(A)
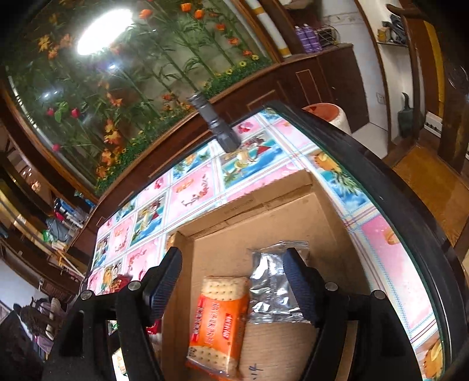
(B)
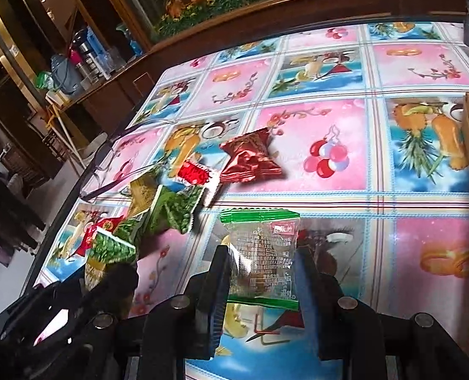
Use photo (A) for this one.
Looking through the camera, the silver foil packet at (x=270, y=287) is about 0.15 m away.
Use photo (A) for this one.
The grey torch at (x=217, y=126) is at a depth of 0.36 m.
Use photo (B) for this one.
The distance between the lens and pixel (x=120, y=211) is 0.31 m.
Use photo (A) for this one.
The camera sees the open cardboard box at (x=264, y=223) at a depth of 0.23 m.
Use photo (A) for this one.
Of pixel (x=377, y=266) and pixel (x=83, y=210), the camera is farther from pixel (x=83, y=210).
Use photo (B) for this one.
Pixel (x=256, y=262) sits 0.12 m from the camera.
